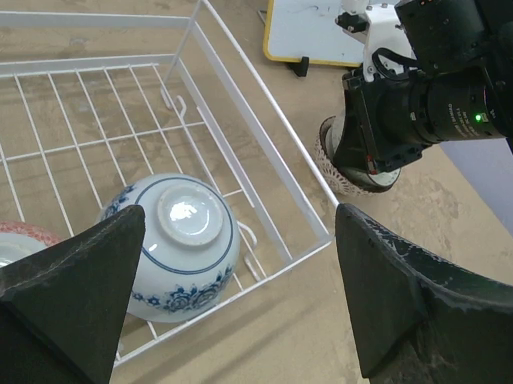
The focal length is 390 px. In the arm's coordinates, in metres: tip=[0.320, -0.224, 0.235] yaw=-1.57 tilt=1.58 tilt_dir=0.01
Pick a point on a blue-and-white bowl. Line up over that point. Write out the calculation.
Blue-and-white bowl: at (192, 238)
Going straight down, the gripper lands at: (123, 356)
Gap right in the image ~ 0.014 m
Gap up in the image ~ 0.052 m
Image right, in the arm's axes = (cos(yaw), sin(yaw)) = (cos(-1.57), sin(-1.57)) = (0.001, -1.000)
Image up, in the arm's axes = (-sin(yaw), cos(yaw)) = (1.000, 0.001)
Move = gap right * image right + gap up * image up = 0.014 * (0.001, -1.000) + 0.052 * (1.000, 0.001) = (0.052, -0.014) m
New position = tip + move = (0.320, -0.224) + (0.052, -0.014) = (0.372, -0.238) m
Length of the move = sqrt(0.052**2 + (-0.014)**2) = 0.054 m
Lined up to begin with (within 0.02 m)? 0.054 >= 0.02, so no
